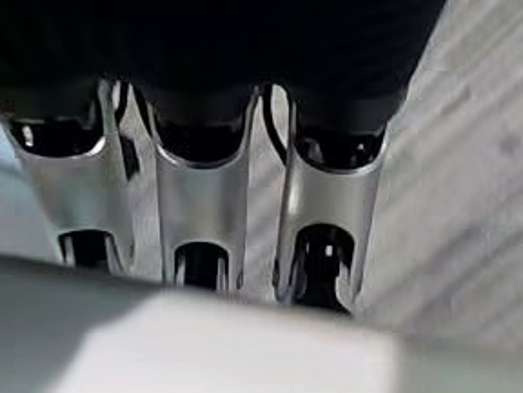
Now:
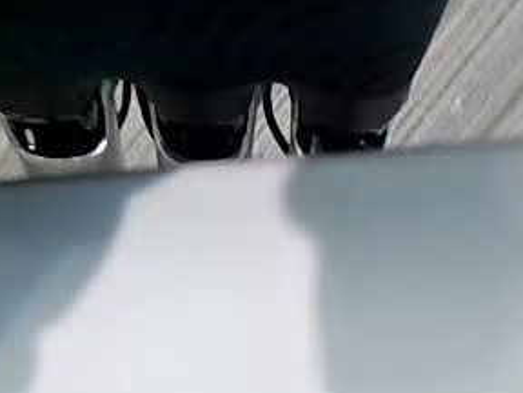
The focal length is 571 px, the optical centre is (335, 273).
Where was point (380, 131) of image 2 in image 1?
on the gripper
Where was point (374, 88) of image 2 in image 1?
on the gripper
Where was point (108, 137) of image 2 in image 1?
on the gripper
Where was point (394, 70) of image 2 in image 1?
on the gripper
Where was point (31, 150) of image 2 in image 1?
on the gripper
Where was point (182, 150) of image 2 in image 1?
on the gripper
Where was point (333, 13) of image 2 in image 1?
on the gripper
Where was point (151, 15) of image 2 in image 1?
on the gripper
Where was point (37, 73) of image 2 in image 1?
on the gripper
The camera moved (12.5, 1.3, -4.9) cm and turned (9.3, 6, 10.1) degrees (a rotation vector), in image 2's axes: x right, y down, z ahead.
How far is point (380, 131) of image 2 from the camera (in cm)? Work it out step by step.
In image 1: it moves with the camera, so can't triangulate
Estimated depth: about 10.0 cm
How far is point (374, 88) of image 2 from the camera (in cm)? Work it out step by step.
In image 1: it moves with the camera, so can't triangulate
Estimated depth: about 8.3 cm
